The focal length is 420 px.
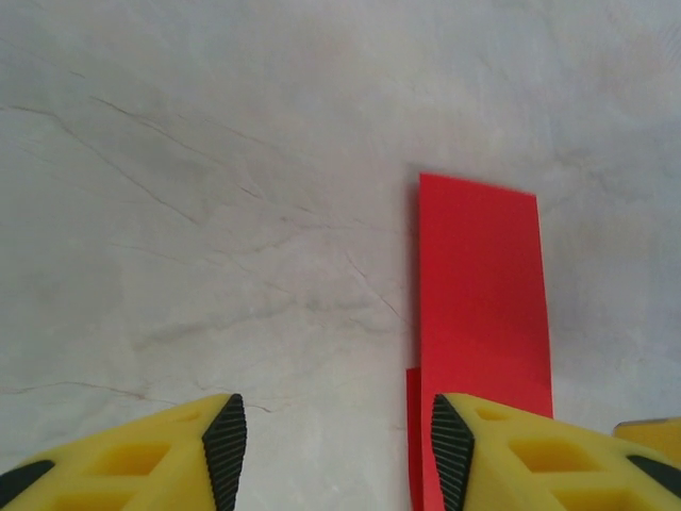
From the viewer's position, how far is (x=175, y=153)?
0.162 meters

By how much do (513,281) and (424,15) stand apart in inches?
6.46

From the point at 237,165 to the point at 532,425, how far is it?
0.144 metres

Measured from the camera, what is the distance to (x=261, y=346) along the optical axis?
0.574ft

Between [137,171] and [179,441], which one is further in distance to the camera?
[137,171]

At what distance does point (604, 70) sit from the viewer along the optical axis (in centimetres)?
34.4

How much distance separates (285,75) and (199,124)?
0.048 meters

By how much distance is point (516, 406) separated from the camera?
0.244 m

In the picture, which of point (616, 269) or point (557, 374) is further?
point (616, 269)

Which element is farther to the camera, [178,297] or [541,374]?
[541,374]

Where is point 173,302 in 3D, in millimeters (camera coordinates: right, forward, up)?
(-61, 158, -17)

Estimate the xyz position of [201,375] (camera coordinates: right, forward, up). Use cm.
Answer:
(-5.2, 16.2, -4.6)

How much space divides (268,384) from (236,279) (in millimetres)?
46

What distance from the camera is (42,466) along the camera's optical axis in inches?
2.43

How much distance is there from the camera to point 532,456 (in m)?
0.071

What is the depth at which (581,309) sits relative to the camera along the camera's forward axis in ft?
0.997

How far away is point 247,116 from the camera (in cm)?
17.8

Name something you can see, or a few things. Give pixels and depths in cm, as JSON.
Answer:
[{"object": "red paper", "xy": [479, 309], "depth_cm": 23.5}]
